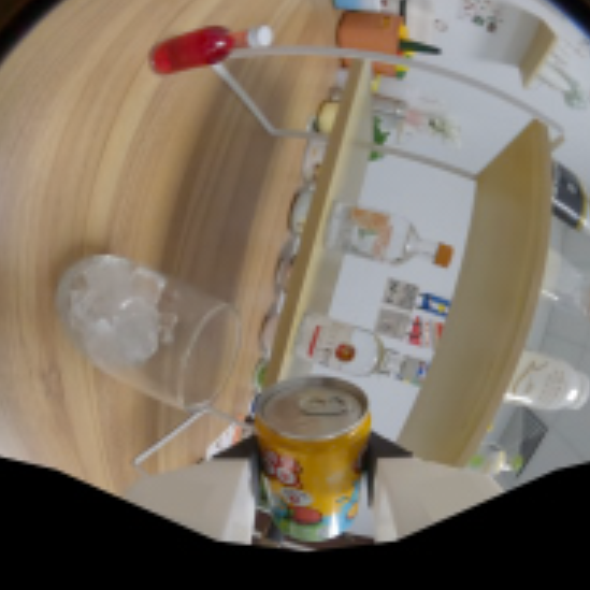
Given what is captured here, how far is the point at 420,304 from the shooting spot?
186.7cm

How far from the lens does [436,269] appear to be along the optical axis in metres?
1.818

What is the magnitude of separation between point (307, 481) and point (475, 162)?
1.999m

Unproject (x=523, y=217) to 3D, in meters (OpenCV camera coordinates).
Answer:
(0.189, -0.066, 0.169)

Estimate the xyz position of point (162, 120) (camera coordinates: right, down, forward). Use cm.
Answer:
(-11.9, -15.4, 19.3)

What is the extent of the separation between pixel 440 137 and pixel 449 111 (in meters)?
0.165

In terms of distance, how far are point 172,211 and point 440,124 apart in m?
1.404

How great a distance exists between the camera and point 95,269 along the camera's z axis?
13.6 centimetres

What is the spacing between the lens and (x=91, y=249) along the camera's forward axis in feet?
0.574

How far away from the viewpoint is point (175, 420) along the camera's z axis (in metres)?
0.362

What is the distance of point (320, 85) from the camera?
0.501 m

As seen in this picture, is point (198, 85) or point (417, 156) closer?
point (198, 85)

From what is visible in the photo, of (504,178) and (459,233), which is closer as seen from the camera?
(504,178)

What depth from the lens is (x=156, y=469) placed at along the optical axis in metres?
0.323

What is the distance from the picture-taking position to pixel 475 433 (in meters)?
0.164

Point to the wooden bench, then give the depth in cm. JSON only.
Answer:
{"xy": [91, 162], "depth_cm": 14.5}

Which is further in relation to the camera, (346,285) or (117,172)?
(346,285)

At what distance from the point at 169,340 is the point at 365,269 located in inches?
75.52

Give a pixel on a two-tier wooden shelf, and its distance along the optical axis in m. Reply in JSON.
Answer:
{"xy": [324, 207], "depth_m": 0.181}
